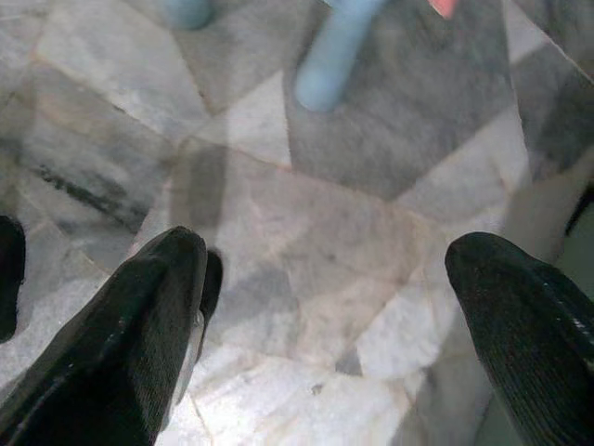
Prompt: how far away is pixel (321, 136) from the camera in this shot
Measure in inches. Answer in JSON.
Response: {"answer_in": 27.4}

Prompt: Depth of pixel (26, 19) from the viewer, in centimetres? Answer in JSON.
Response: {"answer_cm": 62.0}

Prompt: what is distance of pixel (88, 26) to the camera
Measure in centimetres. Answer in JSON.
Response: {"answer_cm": 63.4}

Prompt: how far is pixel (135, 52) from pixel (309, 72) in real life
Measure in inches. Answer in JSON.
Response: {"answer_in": 12.0}

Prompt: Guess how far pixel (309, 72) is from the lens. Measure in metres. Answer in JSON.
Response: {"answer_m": 0.601}

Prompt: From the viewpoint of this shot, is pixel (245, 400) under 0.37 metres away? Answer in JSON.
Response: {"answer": false}

